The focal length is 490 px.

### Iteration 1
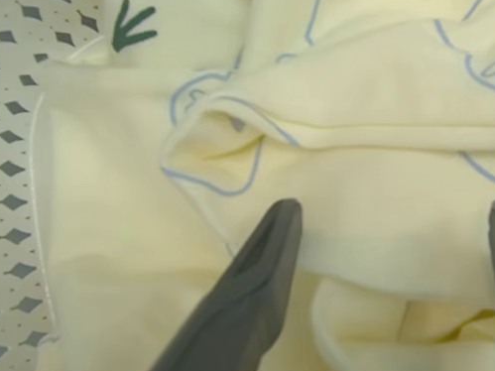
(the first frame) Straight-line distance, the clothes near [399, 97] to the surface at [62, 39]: 11.6 cm.
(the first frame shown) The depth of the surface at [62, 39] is 17.3 cm.

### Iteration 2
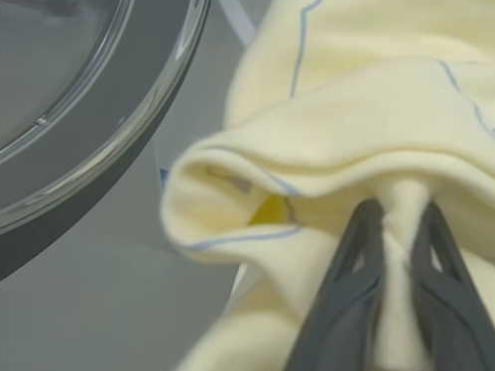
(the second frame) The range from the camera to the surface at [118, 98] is 31.0 cm.
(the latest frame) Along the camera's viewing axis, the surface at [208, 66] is 49.4 cm out.
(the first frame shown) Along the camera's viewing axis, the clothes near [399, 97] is 10.6 cm out.
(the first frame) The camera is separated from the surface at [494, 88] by 10.0 cm.
